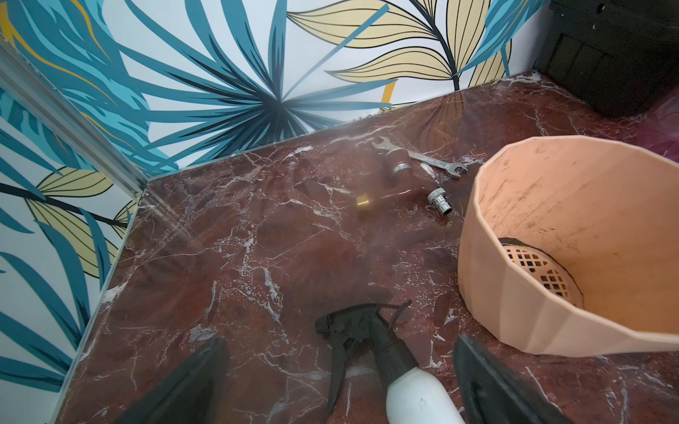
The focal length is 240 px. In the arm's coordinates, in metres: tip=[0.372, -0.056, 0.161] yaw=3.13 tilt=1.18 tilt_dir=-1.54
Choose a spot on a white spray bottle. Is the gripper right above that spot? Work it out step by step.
White spray bottle: pixel (414, 393)
Going straight down, the gripper lands at: (360, 390)
Gap right in the image ≈ 0.040 m
Gap up in the image ≈ -0.006 m
Image right, in the arm's axes = (cos(yaw), sin(yaw)) = (cos(3.13), sin(3.13)) = (-1.000, 0.012)
Image up, in the arm's axes = (-sin(yaw), cos(yaw)) = (-0.012, -1.000)
Move = gap right × image right + gap up × image up = 0.040 × (-1.000, 0.012) + (-0.006) × (-0.012, -1.000) = (-0.040, 0.006) m
Target = tip + move = (0.372, -0.056) + (-0.040, 0.006) = (0.332, -0.050) m
Length of the move = √((-0.040)² + 0.006²) = 0.040 m
Lined up (within 0.02 m)? 0.040 ≥ 0.02, so no
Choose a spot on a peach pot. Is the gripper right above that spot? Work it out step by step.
Peach pot: pixel (550, 331)
Going straight down, the gripper lands at: (360, 390)
Gap right in the image ≈ 0.118 m
Gap up in the image ≈ 0.016 m
Image right, in the arm's axes = (cos(yaw), sin(yaw)) = (cos(3.13), sin(3.13)) = (-1.000, 0.012)
Image up, in the arm's axes = (-sin(yaw), cos(yaw)) = (-0.012, -1.000)
Move = gap right × image right + gap up × image up = 0.118 × (-1.000, 0.012) + 0.016 × (-0.012, -1.000) = (-0.118, -0.015) m
Target = tip + move = (0.372, -0.056) + (-0.118, -0.015) = (0.254, -0.071) m
Length of the move = √((-0.118)² + (-0.015)²) = 0.119 m
Lined up (within 0.02 m)? 0.119 ≥ 0.02, so no
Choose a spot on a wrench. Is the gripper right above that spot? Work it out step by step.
Wrench: pixel (418, 156)
Going straight down, the gripper lands at: (360, 390)
Gap right in the image ≈ 0.106 m
Gap up in the image ≈ 0.271 m
Image right, in the arm's axes = (cos(yaw), sin(yaw)) = (cos(3.13), sin(3.13)) = (-1.000, 0.012)
Image up, in the arm's axes = (-sin(yaw), cos(yaw)) = (-0.012, -1.000)
Move = gap right × image right + gap up × image up = 0.106 × (-1.000, 0.012) + 0.271 × (-0.012, -1.000) = (-0.109, -0.270) m
Target = tip + move = (0.372, -0.056) + (-0.109, -0.270) = (0.263, -0.326) m
Length of the move = √((-0.109)² + (-0.270)²) = 0.291 m
Lined up (within 0.02 m)? 0.291 ≥ 0.02, so no
